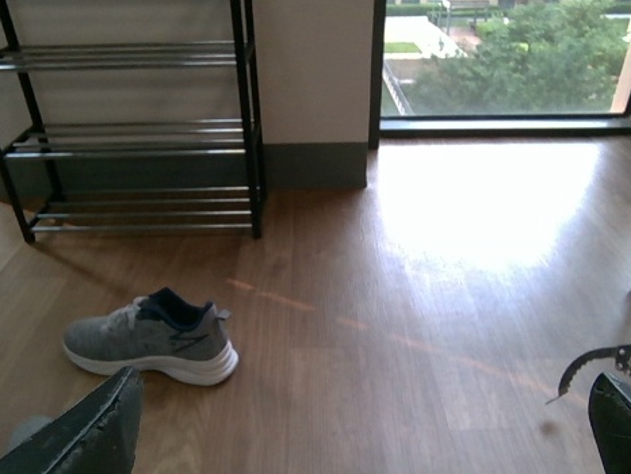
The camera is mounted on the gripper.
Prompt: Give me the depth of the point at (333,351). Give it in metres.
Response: 0.841m or so.

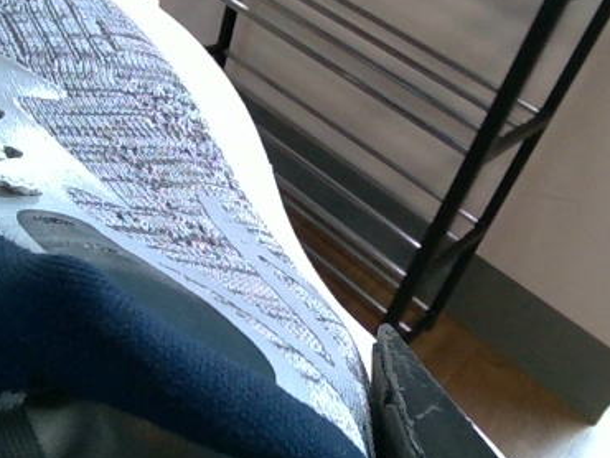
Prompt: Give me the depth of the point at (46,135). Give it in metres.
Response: 0.114m or so.

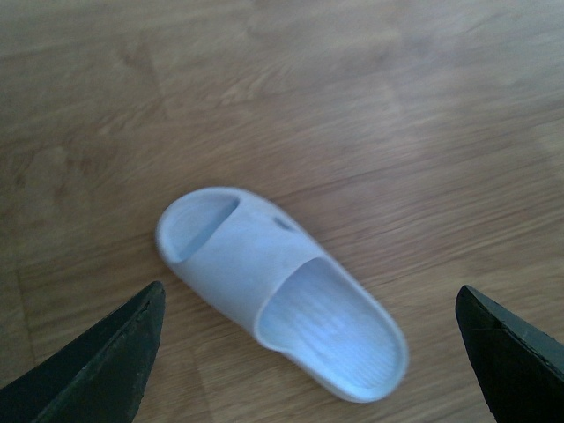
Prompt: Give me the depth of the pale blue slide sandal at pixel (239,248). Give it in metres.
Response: 0.286m or so.

